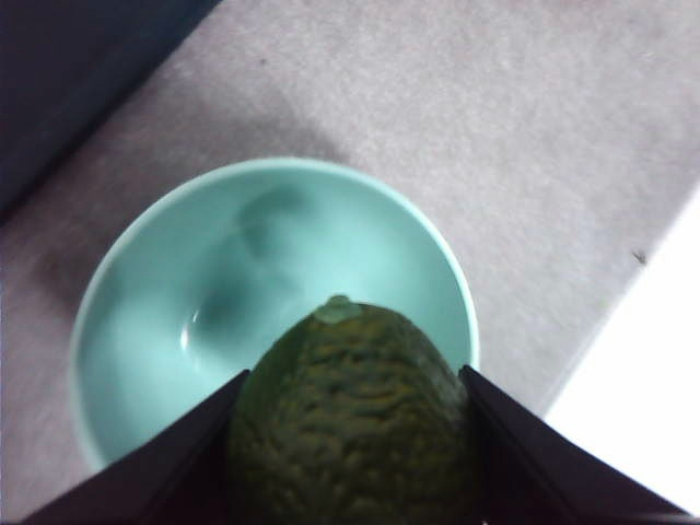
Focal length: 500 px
Tell me: the spot at [559, 278] or the spot at [410, 394], which is nearer the camera?
spot at [410, 394]

Is it the case that the spot at [281, 378] lies farther from the camera than the spot at [124, 190]? (Y/N)
N

If I drew a straight line from the spot at [124, 190] to the spot at [322, 80], how long would it be (centimeters)?
8.8

Range to the spot at [154, 72] (centimeters)?
18.7

distance from camera to the spot at [322, 80] (centimeters)?
20.1

